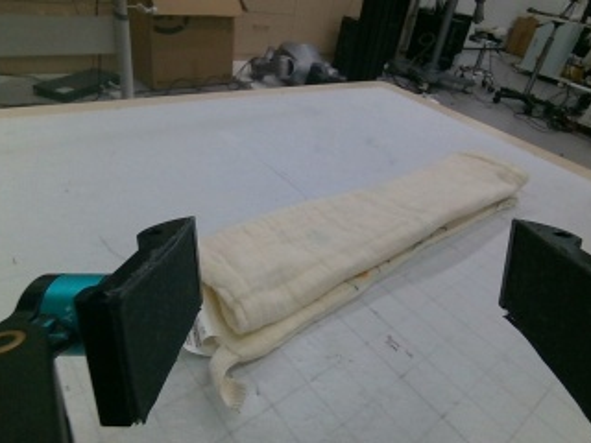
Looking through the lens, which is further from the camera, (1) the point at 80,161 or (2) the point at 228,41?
(2) the point at 228,41

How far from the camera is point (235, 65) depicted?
9.024 ft

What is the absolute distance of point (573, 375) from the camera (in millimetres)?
73

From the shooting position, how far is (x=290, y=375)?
18.2cm

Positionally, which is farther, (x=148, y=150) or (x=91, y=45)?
(x=91, y=45)

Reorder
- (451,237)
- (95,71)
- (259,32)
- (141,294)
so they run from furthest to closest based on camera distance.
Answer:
(259,32) → (95,71) → (451,237) → (141,294)

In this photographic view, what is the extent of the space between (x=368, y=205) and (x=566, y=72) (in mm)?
4045

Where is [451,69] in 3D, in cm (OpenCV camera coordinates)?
(138.4, -135.0, 348.2)

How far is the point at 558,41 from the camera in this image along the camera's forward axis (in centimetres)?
328.5

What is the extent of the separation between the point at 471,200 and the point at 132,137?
0.29 meters

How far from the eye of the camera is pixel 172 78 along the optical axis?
7.644ft

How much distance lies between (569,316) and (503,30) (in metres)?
4.29

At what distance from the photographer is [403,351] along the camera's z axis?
20.1cm

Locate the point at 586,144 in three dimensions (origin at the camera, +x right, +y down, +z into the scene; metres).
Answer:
(2.046, -0.539, 2.713)

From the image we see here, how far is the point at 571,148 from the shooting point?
258.9 cm

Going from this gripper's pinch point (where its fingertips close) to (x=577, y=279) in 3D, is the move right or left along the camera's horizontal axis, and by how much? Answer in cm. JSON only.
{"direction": "right", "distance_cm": 3.8}

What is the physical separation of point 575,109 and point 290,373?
3.66 m

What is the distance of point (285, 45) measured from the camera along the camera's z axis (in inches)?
101.87

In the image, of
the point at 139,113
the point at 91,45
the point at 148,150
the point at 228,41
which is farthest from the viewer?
the point at 228,41

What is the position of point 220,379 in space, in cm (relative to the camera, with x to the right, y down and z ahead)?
(-3.2, 6.7, 17.2)

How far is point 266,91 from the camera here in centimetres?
52.4

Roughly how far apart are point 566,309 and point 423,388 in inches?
4.94

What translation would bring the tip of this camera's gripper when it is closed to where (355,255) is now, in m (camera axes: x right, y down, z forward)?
(0.020, 0.012, 0.116)

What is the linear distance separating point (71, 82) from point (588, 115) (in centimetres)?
335.9

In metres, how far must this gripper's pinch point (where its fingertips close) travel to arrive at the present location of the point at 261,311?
0.08

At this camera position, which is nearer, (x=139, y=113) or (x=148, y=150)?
(x=148, y=150)

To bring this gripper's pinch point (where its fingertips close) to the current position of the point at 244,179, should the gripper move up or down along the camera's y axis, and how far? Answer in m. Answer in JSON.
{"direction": "up", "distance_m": 0.040}
